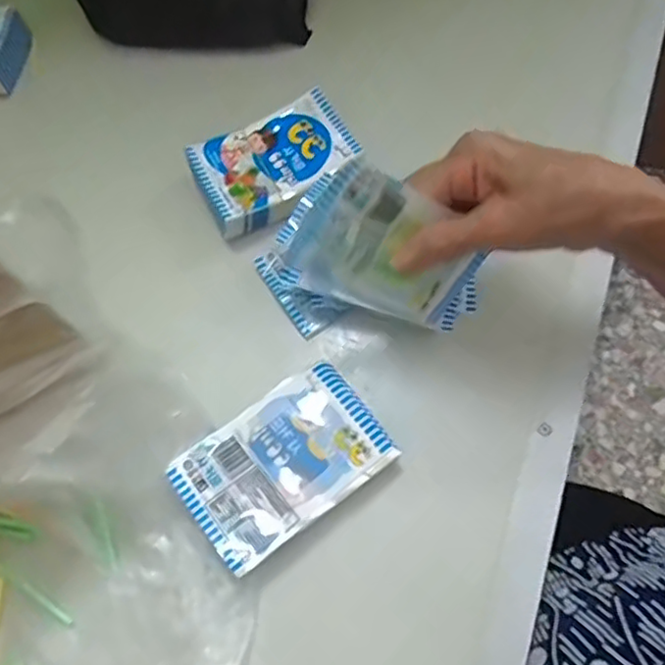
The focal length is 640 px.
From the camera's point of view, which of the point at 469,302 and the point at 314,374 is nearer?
the point at 314,374

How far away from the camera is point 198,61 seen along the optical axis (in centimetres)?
50.6

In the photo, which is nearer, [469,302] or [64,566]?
[64,566]

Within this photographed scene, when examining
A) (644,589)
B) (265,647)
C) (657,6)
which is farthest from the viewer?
(657,6)

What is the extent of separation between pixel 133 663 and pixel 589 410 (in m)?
0.876

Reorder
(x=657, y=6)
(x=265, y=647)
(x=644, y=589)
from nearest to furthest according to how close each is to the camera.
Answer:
(x=265, y=647), (x=644, y=589), (x=657, y=6)

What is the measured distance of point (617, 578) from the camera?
41.6cm

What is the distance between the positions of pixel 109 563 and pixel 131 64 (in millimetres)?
377

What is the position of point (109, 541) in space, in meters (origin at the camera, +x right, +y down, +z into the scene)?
(-0.123, 0.115, 0.352)

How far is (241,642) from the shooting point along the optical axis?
0.329 meters

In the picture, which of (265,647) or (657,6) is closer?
(265,647)

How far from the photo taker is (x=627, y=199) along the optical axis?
0.291m

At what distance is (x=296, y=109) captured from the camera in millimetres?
449

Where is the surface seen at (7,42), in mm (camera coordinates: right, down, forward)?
(-255, -227, 501)

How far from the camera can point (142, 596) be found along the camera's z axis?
344 mm

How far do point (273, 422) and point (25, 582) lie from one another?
0.529ft

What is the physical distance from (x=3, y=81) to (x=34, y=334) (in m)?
0.286

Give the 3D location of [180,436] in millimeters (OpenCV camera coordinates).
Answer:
(-88, 61, 371)

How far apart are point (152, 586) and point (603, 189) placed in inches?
12.01

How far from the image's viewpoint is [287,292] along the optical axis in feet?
1.336

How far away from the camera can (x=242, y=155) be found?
43.7 cm

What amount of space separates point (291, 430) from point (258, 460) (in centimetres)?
2.4

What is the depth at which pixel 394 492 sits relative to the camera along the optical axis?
1.215ft
